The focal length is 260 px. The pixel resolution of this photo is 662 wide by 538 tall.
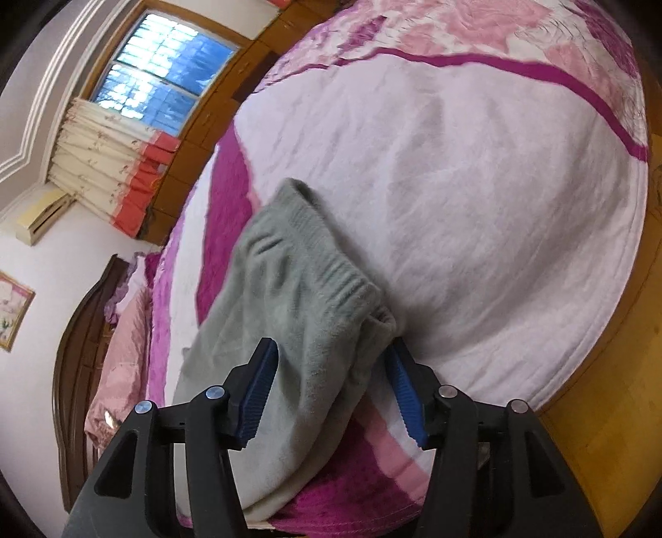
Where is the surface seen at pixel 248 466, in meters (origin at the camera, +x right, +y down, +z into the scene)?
(-0.053, 0.123, 0.126)

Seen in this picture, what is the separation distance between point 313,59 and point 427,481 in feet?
1.799

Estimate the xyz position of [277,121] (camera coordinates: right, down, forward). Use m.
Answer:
(-0.081, -0.237, 0.328)

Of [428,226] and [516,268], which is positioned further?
[428,226]

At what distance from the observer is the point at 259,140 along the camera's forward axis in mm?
371

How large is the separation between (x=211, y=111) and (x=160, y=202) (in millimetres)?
1002

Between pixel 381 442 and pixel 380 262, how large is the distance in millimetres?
80

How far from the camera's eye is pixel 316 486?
101 mm

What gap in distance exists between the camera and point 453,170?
0.099 m

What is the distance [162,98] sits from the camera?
5.824ft

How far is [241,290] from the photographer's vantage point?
0.581 feet

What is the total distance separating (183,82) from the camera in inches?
70.71

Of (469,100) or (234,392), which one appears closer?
(234,392)

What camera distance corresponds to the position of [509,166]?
0.080m

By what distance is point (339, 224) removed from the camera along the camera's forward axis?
0.462 feet

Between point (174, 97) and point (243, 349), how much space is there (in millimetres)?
3045

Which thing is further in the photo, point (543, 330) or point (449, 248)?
point (449, 248)
